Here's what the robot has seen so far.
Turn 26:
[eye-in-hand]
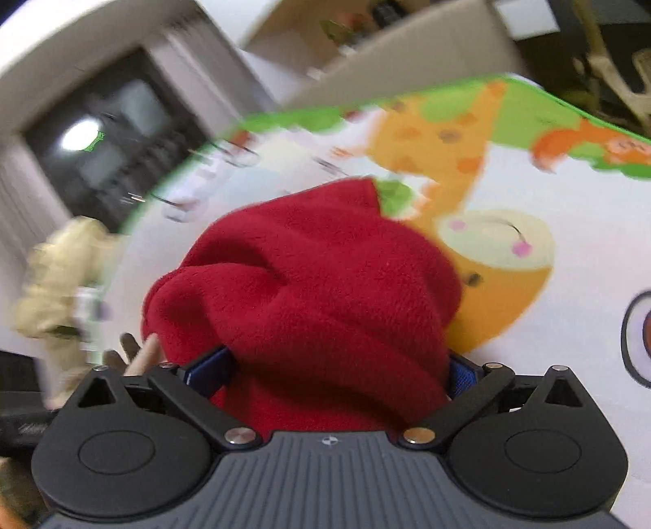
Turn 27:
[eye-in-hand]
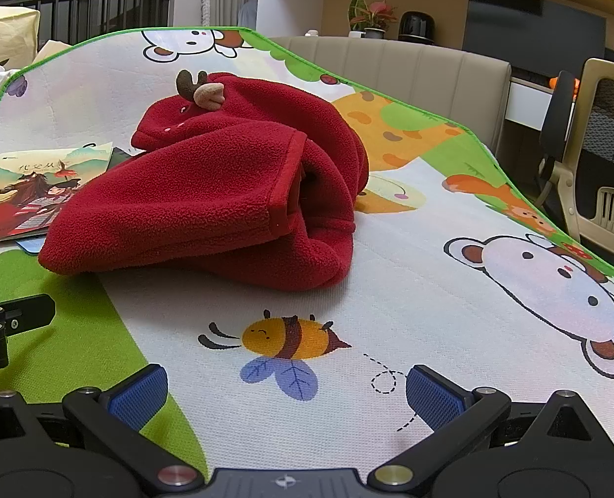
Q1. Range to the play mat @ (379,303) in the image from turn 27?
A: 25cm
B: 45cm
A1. A: 25cm

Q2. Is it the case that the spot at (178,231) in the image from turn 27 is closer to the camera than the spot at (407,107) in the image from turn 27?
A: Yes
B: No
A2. A: Yes

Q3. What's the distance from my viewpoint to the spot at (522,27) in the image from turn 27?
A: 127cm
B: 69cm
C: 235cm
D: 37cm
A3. A: 127cm

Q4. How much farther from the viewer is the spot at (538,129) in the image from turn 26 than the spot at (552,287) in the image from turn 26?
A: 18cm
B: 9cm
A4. A: 18cm

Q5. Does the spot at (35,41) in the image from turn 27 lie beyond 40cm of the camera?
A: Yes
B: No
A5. A: Yes

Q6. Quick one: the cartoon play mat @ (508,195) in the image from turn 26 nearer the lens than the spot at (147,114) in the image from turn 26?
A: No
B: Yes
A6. B: Yes

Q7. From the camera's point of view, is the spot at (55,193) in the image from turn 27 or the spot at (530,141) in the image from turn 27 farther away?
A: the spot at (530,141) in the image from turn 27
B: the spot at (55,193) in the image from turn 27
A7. A: the spot at (530,141) in the image from turn 27

